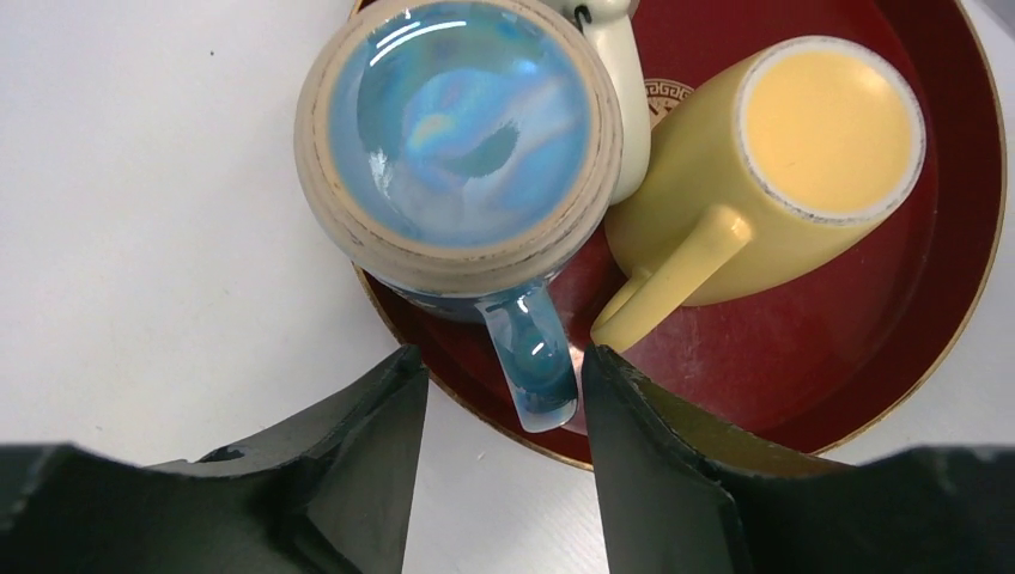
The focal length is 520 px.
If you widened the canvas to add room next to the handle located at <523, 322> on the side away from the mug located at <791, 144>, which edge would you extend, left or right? Left
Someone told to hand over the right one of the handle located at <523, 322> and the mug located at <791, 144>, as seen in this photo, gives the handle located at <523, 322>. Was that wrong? Yes
